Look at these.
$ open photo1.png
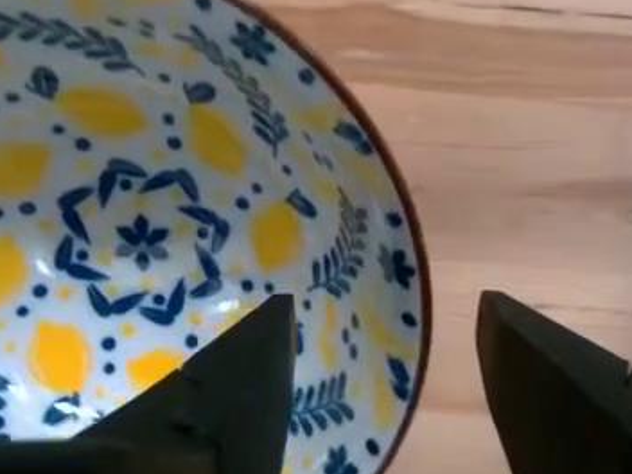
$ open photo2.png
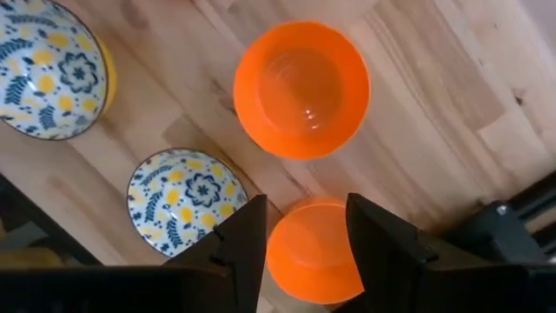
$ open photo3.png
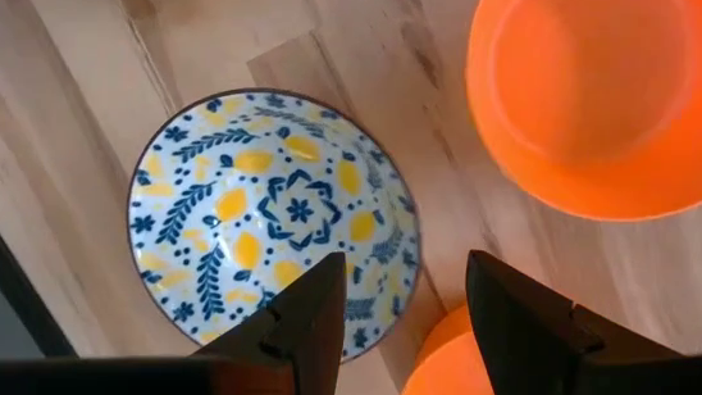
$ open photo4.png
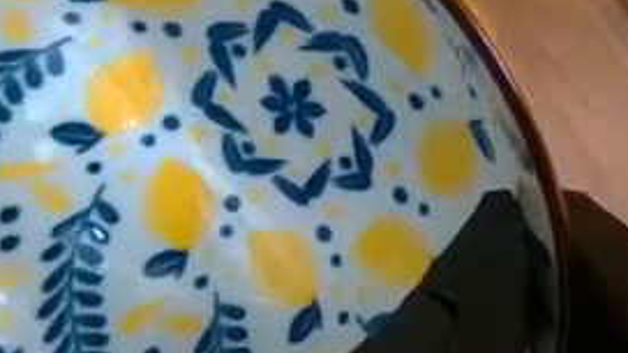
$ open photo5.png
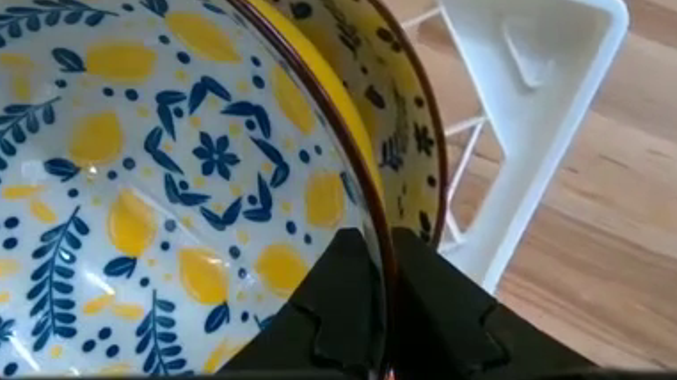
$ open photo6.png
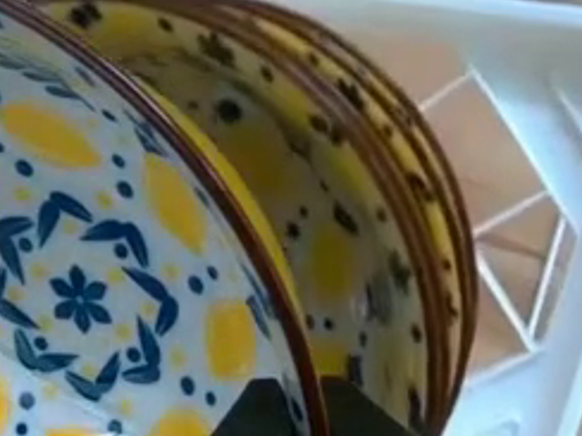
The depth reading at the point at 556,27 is 0.19 m.
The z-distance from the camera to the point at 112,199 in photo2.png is 0.34 m.
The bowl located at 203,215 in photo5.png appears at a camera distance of 0.16 m.
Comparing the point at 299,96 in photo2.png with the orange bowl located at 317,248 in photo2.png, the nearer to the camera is the point at 299,96 in photo2.png.
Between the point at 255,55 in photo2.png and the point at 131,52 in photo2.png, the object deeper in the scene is the point at 131,52 in photo2.png.
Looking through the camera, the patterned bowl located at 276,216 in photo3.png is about 0.22 m away.
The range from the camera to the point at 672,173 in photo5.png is 0.31 m.
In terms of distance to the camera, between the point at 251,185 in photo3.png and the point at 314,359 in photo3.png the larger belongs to the point at 251,185 in photo3.png.
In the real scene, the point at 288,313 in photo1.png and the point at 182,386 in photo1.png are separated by 0.03 m, point to point.
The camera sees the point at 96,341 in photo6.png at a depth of 0.15 m.
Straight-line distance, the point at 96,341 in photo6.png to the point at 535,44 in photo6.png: 0.12 m.
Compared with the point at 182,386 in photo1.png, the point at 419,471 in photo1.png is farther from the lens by 0.11 m.
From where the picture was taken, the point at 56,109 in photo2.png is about 0.29 m away.
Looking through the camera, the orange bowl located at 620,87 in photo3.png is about 0.18 m away.
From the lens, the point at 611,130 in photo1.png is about 0.15 m away.
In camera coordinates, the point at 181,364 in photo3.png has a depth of 0.04 m.
